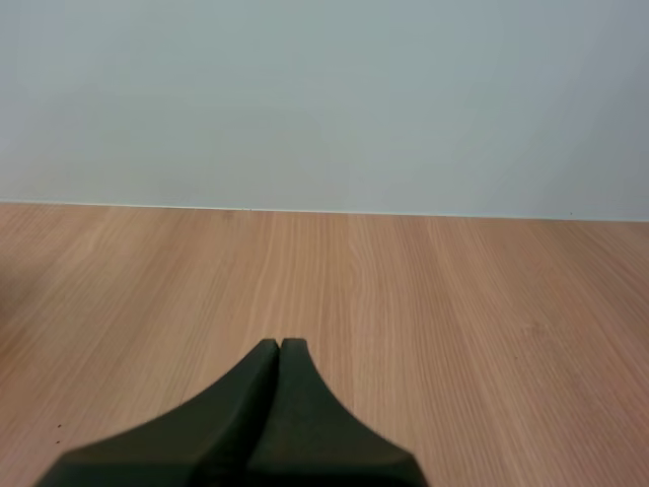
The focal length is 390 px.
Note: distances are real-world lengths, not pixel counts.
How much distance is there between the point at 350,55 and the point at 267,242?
18.7cm

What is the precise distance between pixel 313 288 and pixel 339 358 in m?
0.08

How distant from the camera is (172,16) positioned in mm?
328

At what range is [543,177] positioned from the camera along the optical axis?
1.333 feet

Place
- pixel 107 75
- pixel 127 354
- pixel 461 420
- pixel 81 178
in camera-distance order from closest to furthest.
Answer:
pixel 461 420, pixel 127 354, pixel 107 75, pixel 81 178

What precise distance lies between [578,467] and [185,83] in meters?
0.41

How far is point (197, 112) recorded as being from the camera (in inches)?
14.76

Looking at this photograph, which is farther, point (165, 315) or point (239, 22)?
point (239, 22)

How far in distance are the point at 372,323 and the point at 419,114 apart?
0.20 metres

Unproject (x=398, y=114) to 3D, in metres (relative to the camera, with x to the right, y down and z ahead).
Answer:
(0.067, -0.127, 0.372)

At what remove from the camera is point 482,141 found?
0.39 m

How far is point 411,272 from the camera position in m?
0.35

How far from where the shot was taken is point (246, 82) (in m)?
0.36

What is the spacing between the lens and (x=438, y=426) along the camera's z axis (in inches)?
9.16

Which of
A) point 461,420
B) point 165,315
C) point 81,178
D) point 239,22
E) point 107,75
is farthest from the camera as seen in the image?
point 81,178

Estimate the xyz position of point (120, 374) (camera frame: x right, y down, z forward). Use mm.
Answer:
(-137, 84, 257)

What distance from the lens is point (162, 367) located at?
10.37 inches

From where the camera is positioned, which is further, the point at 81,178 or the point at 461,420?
the point at 81,178

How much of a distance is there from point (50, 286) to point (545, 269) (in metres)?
0.43

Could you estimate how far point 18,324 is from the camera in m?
0.29

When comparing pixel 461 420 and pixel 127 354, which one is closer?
pixel 461 420

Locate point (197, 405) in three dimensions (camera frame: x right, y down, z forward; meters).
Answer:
(-0.024, 0.029, 0.073)

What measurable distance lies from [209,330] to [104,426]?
0.09 metres
